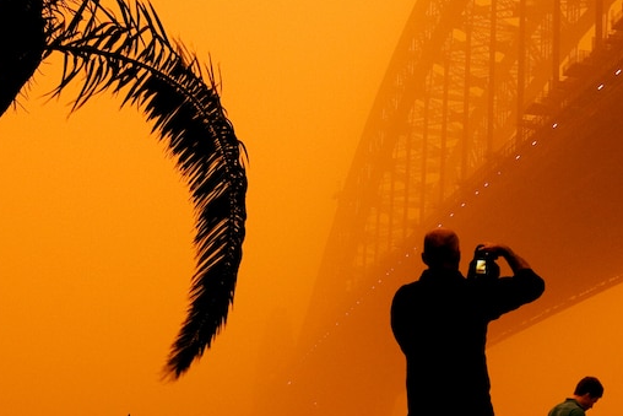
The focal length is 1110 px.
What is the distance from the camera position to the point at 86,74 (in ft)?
20.1

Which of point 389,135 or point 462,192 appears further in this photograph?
point 389,135

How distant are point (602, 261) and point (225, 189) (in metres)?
24.9

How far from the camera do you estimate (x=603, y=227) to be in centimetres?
2758

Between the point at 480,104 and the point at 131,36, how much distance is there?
55783mm

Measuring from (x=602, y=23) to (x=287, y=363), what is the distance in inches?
987

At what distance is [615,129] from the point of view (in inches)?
897

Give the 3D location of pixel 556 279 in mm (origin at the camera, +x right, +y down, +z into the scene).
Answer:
(6853, 1990, 30785)

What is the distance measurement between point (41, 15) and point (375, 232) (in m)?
69.3

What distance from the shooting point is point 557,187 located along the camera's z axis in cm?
2518

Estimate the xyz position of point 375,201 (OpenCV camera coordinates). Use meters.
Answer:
(4.19, -0.39, 71.86)

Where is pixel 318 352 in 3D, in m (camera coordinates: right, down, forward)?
(0.26, 5.53, 42.09)

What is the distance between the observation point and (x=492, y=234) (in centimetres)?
2950

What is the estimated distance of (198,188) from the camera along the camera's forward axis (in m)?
6.17

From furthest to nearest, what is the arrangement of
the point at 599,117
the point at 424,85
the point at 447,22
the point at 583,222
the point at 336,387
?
the point at 424,85, the point at 447,22, the point at 336,387, the point at 583,222, the point at 599,117

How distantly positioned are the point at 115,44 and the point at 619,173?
20400 millimetres

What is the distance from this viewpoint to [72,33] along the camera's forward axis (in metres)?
6.02

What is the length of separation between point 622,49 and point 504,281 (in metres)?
17.5

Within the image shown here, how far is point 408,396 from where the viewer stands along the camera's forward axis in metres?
4.46

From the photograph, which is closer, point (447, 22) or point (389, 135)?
point (447, 22)

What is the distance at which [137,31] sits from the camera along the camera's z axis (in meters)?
6.19

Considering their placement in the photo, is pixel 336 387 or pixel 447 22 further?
pixel 447 22

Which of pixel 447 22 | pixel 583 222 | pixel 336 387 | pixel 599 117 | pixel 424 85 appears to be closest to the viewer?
pixel 599 117
